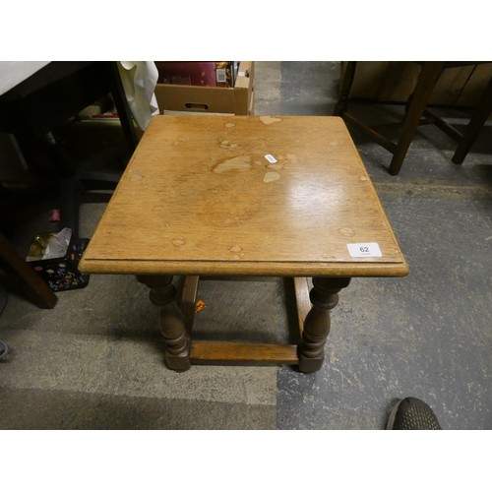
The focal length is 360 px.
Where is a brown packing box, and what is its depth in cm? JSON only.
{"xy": [210, 95], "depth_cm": 112.6}
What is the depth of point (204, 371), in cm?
81.4
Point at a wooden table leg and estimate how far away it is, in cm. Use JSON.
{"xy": [169, 321], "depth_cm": 71.1}
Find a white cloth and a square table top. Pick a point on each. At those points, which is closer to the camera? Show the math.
White cloth: at (140, 90), depth: about 101.0 cm
Square table top: at (245, 204), depth: about 62.1 cm
Depths: 62.1 < 101.0
Answer: square table top
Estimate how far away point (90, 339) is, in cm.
86.6
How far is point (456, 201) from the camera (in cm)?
120.0
